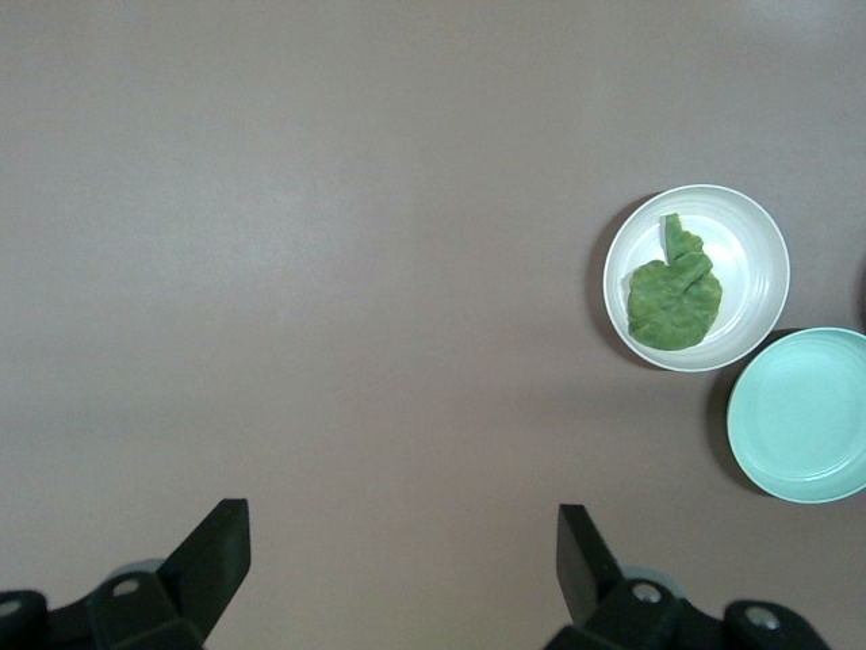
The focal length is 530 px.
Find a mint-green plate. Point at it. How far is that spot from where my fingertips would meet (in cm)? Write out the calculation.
Where the fingertips would meet: pixel (404, 529), depth ≈ 16.4 cm
Mint-green plate: pixel (799, 400), depth ≈ 58.5 cm
Ahead = object depth − fingertip depth = 58.5 − 16.4 = 42.1 cm
Right of the fingertips ≈ 41.7 cm
Down from the fingertips ≈ 1.6 cm
Straight-line distance = √(ahead² + right² + down²) = √(42.1² + 41.7² + 1.6²) = 59.3 cm
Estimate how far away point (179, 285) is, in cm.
57.8
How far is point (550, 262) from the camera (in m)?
0.575
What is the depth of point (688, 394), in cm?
59.2
